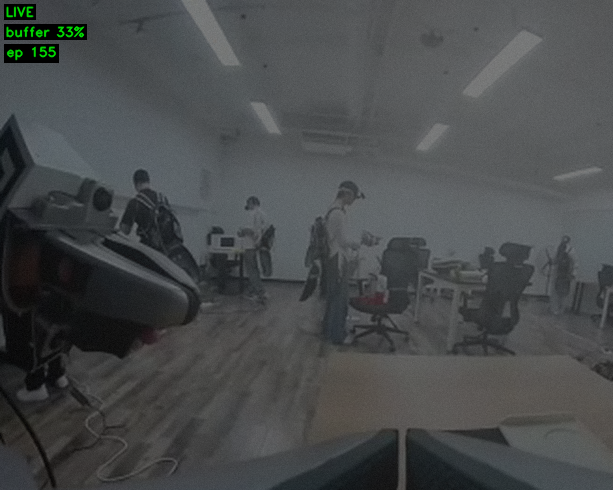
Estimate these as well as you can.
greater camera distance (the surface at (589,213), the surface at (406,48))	surface at (589,213)
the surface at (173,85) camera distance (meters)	4.30
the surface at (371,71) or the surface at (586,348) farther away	surface at (371,71)
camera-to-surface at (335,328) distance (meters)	2.92
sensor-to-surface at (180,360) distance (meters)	2.40
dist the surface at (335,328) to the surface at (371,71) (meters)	3.44
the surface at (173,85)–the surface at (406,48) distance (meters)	3.45
